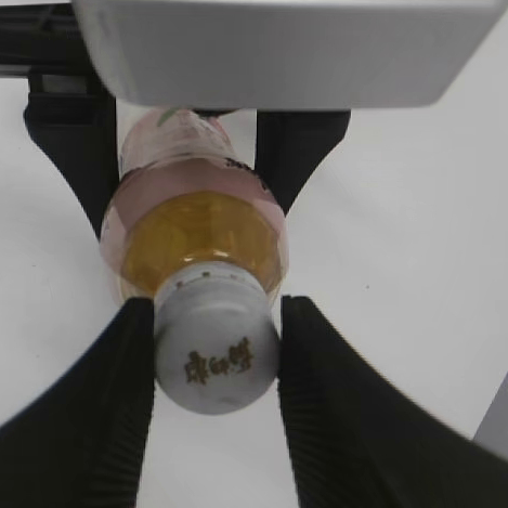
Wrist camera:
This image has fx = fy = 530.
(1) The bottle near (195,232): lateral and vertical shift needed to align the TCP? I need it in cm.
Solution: 0.6 centimeters to the left, then 1.8 centimeters up
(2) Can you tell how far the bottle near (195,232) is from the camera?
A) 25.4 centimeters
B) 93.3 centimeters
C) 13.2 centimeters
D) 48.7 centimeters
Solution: C) 13.2 centimeters
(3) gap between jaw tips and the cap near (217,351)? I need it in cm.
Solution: 0.9 centimeters
